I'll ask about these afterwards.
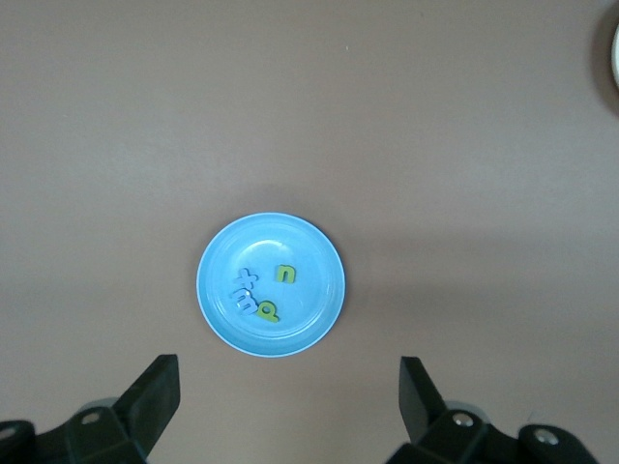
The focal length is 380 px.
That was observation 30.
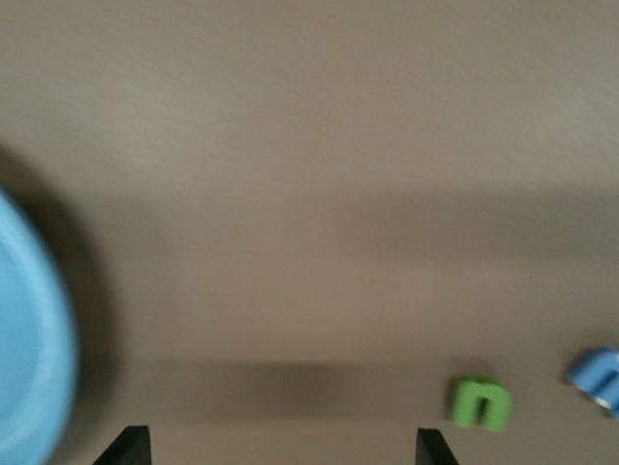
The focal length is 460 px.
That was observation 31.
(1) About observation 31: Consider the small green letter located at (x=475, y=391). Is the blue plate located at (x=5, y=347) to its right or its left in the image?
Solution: left
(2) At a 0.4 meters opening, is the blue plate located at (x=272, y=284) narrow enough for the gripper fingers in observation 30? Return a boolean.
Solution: true
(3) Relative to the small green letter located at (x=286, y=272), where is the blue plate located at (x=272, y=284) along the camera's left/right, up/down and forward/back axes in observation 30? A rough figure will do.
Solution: 0.02 meters to the left, 0.02 meters down, 0.00 meters forward
